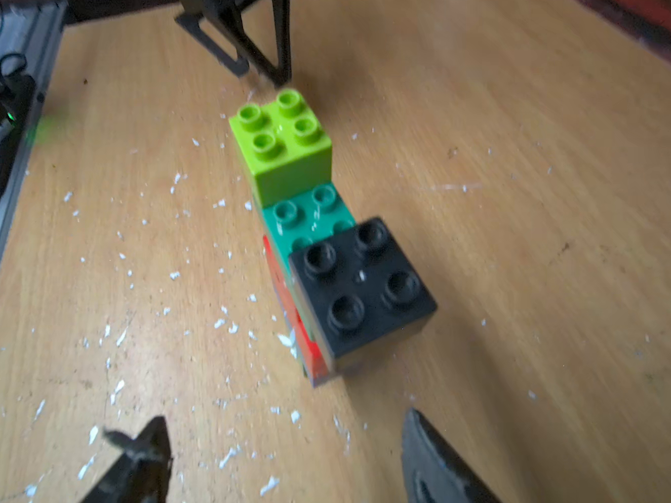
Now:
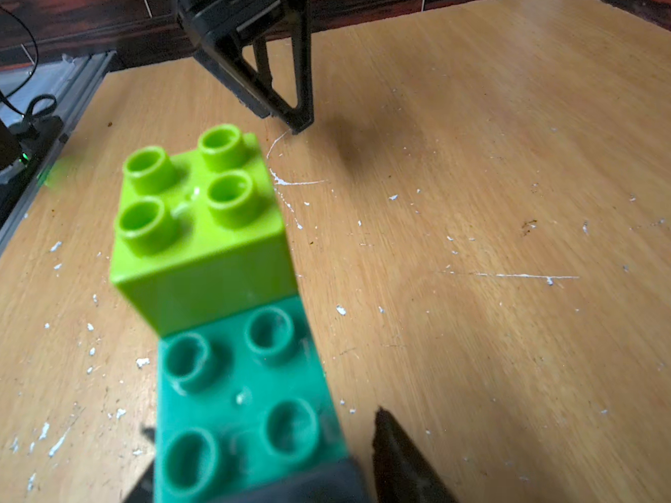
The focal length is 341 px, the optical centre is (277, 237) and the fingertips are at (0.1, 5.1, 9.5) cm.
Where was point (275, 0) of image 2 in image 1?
out of view
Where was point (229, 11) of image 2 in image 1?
out of view
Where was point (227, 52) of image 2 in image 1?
[226, 21]
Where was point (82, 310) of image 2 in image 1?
[111, 245]
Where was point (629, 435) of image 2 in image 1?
[505, 275]
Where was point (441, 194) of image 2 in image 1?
[390, 132]
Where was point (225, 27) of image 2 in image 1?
[226, 1]
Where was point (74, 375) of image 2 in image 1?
[119, 291]
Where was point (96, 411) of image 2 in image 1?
[146, 312]
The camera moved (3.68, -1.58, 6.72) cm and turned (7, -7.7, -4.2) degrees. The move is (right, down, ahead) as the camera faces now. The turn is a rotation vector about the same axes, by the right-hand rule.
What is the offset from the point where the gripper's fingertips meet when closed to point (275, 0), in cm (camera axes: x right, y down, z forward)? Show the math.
In image 1: out of view, so can't triangulate
Estimated depth ~ 19.0 cm
Right of the camera ~ -0.1 cm
Down from the camera ~ -12.4 cm
From the fingertips = (right, down, depth) - fingertips = (-0.1, -12.4, 19.0) - (0.1, 5.1, 9.5) = (-0.2, -17.5, 9.5) cm
Between the fingers? no
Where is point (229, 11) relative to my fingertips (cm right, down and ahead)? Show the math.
In image 1: out of view, so can't triangulate
Estimated depth ~ 19.1 cm
Right of the camera ~ -2.7 cm
Down from the camera ~ -11.9 cm
From the fingertips = (right, down, depth) - fingertips = (-2.7, -11.9, 19.1) - (0.1, 5.1, 9.5) = (-2.8, -17.0, 9.6) cm
Between the fingers? no
